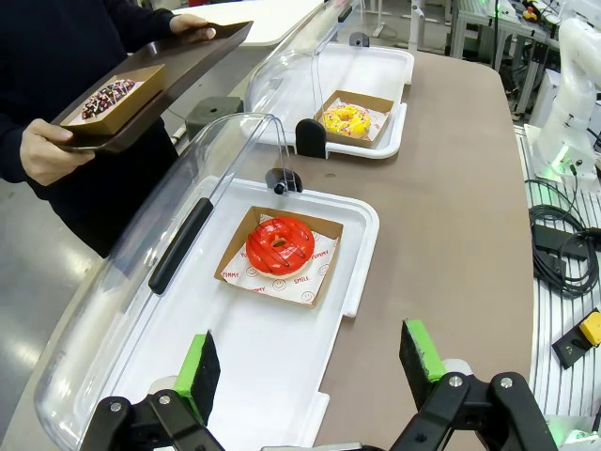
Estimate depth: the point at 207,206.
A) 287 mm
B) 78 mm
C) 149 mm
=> A) 287 mm
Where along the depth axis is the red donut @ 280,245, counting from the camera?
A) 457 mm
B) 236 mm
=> A) 457 mm
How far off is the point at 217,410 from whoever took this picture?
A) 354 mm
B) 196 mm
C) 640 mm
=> A) 354 mm
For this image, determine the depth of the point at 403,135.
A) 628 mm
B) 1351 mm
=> A) 628 mm
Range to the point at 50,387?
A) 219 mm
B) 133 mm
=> A) 219 mm
